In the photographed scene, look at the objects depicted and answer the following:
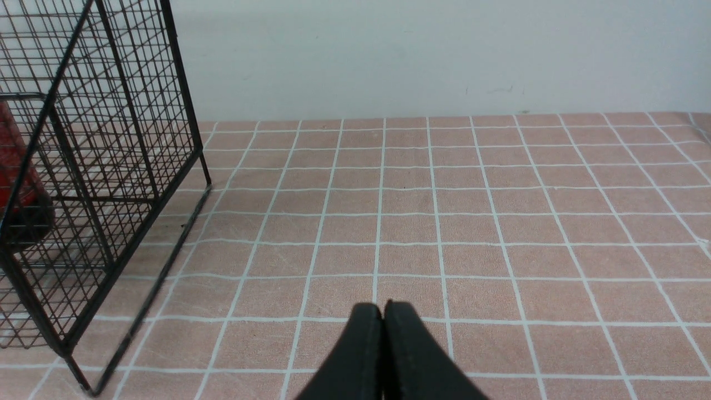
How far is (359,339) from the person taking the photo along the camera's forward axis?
0.094 m

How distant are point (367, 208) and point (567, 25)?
302mm

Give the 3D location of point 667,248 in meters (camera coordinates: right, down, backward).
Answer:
(0.242, 0.031, -0.406)

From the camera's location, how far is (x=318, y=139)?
1.898 ft

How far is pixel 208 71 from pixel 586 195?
42.7cm

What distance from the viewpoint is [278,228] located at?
44.4 cm

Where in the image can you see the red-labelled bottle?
(30, 194)

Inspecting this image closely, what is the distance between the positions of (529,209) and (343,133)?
9.36 inches

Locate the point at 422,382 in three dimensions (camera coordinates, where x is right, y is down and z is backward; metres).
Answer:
(0.009, 0.027, -0.079)

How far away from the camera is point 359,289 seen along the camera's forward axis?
0.379 meters

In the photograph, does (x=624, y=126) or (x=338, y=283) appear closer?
(x=338, y=283)

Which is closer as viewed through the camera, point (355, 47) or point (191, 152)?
point (191, 152)

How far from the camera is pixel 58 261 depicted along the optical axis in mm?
406

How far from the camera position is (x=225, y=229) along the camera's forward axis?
0.444 m

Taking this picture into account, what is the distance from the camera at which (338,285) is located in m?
0.383

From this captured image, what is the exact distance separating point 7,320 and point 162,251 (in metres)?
0.115

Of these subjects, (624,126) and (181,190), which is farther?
(624,126)

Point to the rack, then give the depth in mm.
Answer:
(189, 110), 473 mm

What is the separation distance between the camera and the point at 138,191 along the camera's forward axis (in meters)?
0.467
